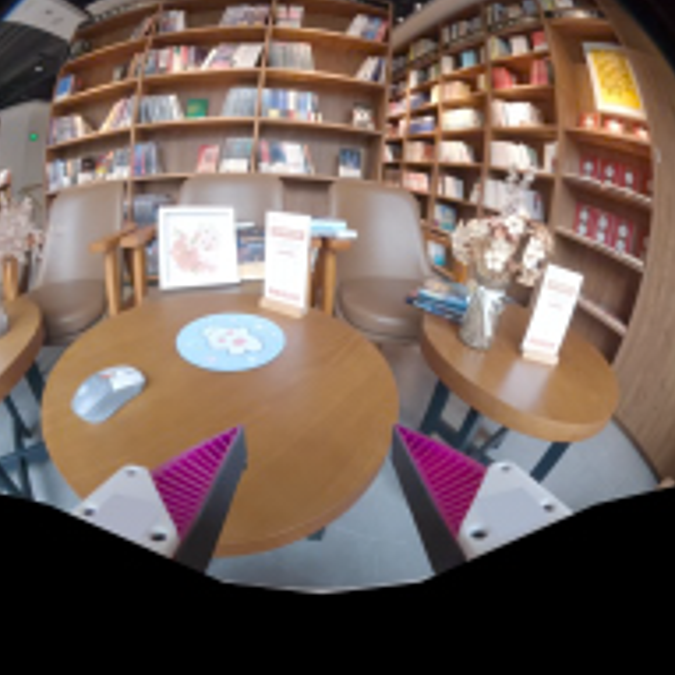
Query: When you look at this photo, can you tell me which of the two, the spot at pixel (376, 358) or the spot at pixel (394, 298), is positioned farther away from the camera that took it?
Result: spot at pixel (394, 298)
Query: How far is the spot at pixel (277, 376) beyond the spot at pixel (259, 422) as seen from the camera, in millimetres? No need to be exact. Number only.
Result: 90
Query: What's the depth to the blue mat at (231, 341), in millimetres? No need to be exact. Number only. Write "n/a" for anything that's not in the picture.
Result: 534
